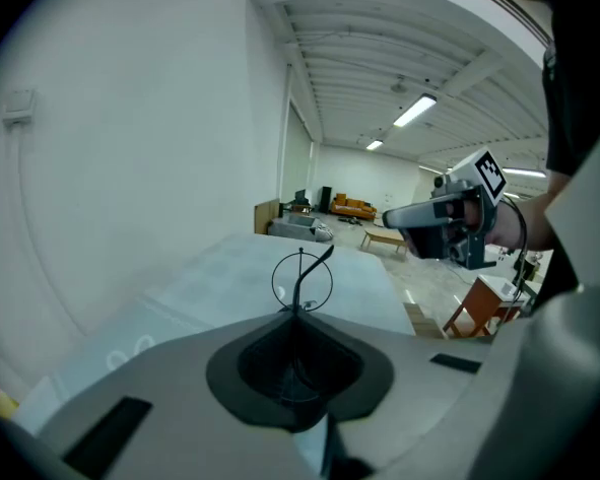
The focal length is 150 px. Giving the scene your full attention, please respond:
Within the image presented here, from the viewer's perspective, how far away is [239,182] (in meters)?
0.982

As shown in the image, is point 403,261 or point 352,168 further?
point 352,168

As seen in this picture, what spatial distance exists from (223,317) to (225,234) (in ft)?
2.656

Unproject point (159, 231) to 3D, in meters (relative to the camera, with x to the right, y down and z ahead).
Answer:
(-0.561, -0.030, 0.479)

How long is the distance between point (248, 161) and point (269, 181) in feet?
1.553

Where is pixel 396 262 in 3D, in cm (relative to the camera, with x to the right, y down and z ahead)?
(181.7, 42.6, 261.5)

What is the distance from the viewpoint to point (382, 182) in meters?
4.611

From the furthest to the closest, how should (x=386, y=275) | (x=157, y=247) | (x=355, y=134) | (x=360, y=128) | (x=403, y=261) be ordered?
(x=355, y=134)
(x=360, y=128)
(x=403, y=261)
(x=157, y=247)
(x=386, y=275)

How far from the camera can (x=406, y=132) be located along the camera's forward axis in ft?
8.905

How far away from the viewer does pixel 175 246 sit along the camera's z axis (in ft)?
1.865

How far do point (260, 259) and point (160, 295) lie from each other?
280 mm

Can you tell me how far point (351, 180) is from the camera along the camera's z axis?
15.680 ft

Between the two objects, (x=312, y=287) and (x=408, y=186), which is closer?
(x=312, y=287)

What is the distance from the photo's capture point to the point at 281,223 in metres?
1.554

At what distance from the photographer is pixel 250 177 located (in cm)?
111.7

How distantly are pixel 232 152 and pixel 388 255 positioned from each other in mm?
3117

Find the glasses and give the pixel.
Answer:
(301,279)

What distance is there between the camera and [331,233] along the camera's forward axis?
10.842 ft
